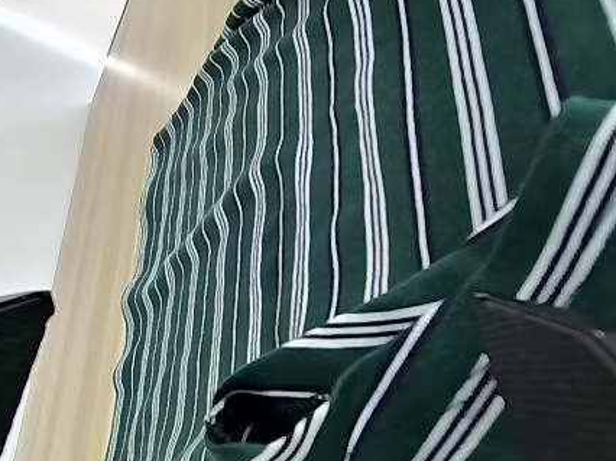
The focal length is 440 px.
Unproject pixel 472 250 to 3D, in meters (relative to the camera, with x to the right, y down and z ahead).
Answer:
(0.042, 0.006, 0.121)

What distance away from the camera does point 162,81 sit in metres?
0.43

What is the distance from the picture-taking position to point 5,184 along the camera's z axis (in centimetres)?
68.0

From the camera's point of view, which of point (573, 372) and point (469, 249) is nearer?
point (573, 372)

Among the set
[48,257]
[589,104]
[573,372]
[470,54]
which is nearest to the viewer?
[573,372]

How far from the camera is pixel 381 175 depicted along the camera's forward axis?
15.8 cm

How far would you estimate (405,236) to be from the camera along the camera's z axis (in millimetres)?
141

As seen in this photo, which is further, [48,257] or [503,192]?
[48,257]

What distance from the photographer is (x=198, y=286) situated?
9.64 inches

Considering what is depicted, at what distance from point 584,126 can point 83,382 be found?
0.43m

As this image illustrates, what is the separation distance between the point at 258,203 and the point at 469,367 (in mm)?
132

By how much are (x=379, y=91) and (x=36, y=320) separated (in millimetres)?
139

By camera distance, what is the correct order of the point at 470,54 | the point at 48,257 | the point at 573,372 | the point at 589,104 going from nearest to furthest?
1. the point at 573,372
2. the point at 589,104
3. the point at 470,54
4. the point at 48,257

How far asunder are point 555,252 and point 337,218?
0.254ft

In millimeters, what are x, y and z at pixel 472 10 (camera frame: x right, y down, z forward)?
(50, -67, 147)

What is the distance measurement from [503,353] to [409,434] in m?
0.04

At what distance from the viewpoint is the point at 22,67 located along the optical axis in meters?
0.75

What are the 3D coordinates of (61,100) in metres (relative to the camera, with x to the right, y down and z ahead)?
(-0.463, -0.246, 0.786)

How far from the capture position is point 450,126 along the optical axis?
14.1cm

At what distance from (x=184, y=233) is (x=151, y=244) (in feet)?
0.20

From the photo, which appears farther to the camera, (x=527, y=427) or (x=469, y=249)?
(x=469, y=249)

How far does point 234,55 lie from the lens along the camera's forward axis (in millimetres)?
288

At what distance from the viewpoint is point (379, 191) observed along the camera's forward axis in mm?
155
